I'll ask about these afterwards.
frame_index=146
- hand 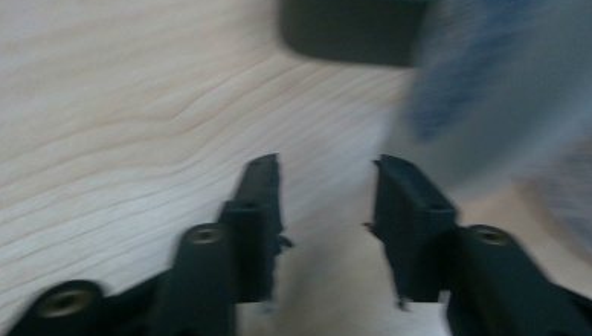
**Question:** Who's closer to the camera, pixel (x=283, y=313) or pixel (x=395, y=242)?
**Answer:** pixel (x=395, y=242)

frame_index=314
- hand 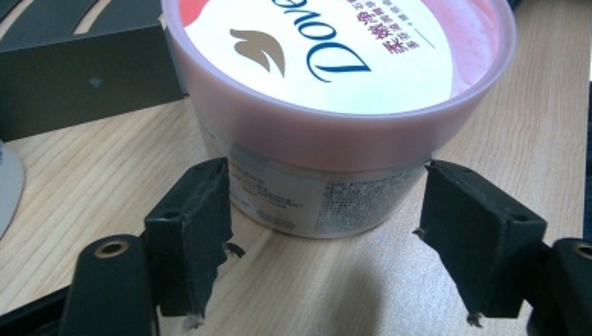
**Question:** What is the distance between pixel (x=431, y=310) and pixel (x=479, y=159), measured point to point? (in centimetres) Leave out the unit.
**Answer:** 8

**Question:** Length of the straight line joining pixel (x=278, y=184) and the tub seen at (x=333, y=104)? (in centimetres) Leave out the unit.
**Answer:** 3

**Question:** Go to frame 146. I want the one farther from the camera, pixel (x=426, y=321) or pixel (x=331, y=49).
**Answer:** pixel (x=331, y=49)

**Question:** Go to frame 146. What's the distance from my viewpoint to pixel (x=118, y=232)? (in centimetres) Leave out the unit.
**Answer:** 13

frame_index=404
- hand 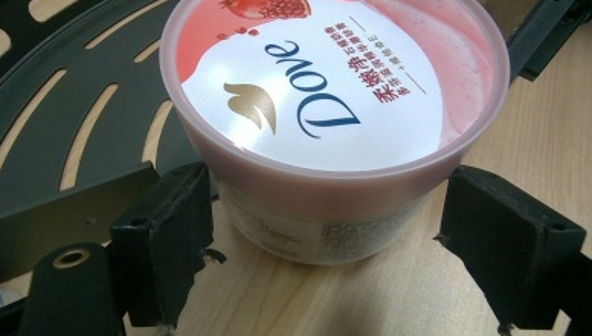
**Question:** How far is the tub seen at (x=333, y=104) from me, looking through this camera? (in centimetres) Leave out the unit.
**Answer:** 7

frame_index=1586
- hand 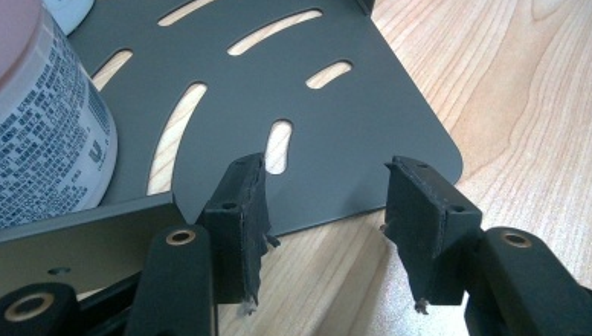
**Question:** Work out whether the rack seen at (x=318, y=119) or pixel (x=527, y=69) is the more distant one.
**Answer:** pixel (x=527, y=69)

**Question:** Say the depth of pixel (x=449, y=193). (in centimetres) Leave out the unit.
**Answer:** 7

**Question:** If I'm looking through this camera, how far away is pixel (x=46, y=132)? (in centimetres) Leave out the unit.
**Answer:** 8

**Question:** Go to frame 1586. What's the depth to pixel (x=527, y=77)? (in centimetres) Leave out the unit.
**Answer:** 16

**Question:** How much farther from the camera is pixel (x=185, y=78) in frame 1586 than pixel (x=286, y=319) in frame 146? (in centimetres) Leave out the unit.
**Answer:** 3

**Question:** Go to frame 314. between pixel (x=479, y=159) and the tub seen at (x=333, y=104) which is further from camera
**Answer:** pixel (x=479, y=159)

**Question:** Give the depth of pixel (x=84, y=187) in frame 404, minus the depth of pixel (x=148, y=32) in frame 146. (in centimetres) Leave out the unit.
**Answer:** -7

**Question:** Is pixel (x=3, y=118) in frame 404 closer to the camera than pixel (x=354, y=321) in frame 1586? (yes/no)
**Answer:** No

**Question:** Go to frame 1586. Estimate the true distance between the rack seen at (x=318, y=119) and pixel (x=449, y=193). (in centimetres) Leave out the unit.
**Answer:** 7

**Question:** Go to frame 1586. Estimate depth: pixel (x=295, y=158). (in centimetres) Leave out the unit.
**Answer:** 12

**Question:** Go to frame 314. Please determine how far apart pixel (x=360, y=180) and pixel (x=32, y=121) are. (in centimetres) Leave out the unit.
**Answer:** 14

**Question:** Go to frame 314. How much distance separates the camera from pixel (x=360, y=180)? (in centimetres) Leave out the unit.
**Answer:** 9

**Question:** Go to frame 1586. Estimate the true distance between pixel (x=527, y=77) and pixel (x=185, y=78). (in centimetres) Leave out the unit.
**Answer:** 16

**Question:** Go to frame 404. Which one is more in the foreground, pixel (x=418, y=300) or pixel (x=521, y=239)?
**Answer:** pixel (x=521, y=239)

